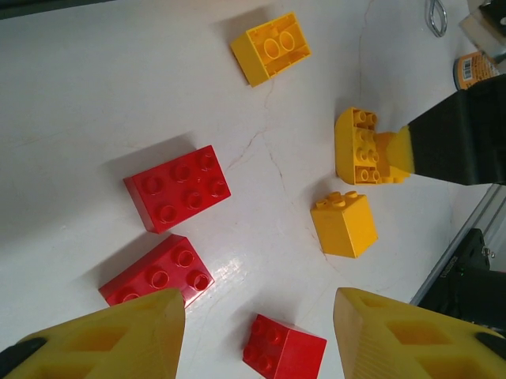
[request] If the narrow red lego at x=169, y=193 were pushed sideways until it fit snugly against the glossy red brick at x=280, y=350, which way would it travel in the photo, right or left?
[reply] right
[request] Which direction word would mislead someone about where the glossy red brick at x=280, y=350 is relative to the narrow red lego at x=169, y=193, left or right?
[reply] left
